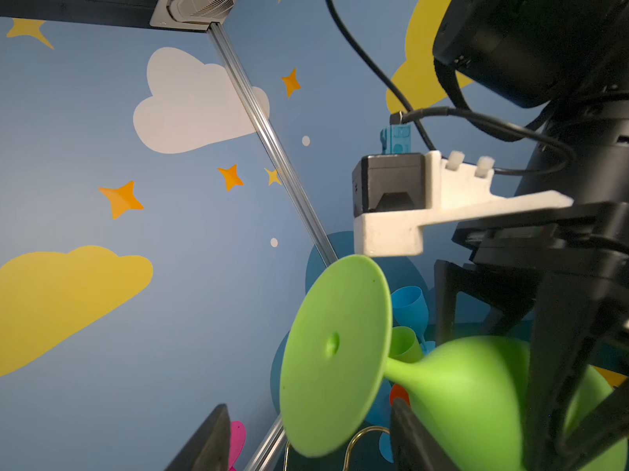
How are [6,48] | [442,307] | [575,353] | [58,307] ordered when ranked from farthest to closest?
[6,48]
[58,307]
[442,307]
[575,353]

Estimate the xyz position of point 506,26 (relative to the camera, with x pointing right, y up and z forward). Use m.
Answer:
(0.080, 0.081, 0.122)

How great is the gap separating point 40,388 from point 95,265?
17.6 centimetres

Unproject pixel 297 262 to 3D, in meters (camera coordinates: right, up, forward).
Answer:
(-0.051, -0.081, 0.783)

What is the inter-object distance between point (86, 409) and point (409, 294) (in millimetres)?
651

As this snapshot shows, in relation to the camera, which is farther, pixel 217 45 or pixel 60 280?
pixel 217 45

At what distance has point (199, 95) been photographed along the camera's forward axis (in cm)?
66.7

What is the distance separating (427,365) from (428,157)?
0.085 m

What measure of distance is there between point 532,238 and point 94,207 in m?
0.580

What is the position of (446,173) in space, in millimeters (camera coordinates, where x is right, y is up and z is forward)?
(54, 23, 112)

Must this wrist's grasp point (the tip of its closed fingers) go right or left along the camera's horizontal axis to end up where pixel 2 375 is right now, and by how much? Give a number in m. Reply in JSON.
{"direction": "left", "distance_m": 0.414}

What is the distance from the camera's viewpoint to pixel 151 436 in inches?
16.71

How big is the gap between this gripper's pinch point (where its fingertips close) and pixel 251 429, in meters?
0.602

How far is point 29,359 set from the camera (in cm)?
34.8

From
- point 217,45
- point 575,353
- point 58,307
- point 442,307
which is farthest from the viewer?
point 217,45

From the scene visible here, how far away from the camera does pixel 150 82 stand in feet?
1.913

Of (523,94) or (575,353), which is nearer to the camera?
(575,353)

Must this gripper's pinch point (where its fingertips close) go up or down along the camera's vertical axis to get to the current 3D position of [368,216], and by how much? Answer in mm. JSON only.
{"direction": "up", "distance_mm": 66}

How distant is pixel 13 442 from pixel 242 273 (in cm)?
42.2

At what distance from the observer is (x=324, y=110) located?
0.701m

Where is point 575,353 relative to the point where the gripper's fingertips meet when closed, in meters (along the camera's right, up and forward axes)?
(0.097, 0.020, 0.006)

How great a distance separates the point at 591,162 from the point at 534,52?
0.051m

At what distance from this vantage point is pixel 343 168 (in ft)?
2.426

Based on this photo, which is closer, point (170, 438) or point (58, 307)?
point (58, 307)

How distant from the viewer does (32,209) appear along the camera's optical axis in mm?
395

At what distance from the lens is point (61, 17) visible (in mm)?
493

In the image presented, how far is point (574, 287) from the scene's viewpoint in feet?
0.322
